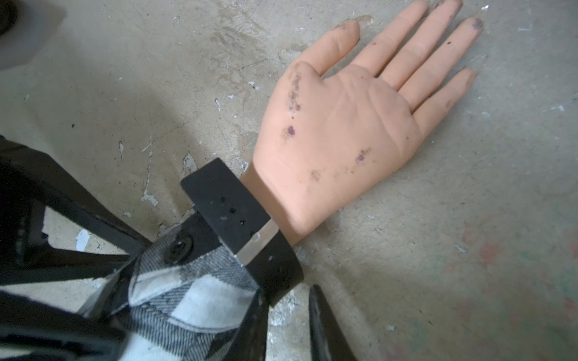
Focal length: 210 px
Checking the surface at [273, 300] against the surface at [89, 138], the farther from the camera turns out to be the surface at [89, 138].
In camera coordinates, the surface at [96, 153] has a depth of 18 cm.
As for the surface at [510, 275] and the watch seen at [245, 226], the farther away is the surface at [510, 275].
Of the surface at [151, 178] and the surface at [487, 211], the lower depth value goes to the surface at [487, 211].
Measured from the camera, the surface at [299, 246] is 14 cm away.
Straight-line distance, the surface at [487, 211] to the surface at [89, 138]: 31 cm.
